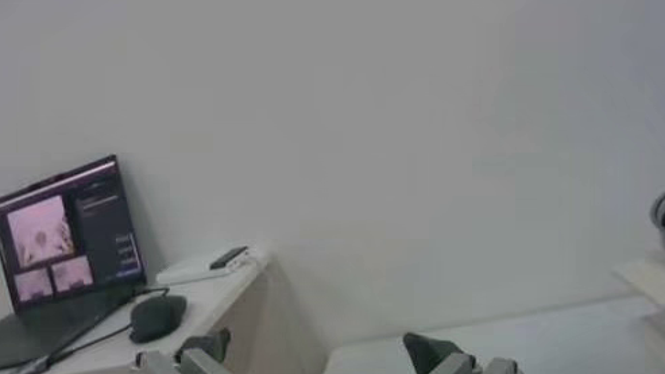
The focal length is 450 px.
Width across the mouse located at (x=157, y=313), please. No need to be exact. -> 66 millimeters
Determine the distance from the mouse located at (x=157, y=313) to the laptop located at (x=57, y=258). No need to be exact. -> 467 millimeters
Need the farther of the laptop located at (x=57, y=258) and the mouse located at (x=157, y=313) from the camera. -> The laptop
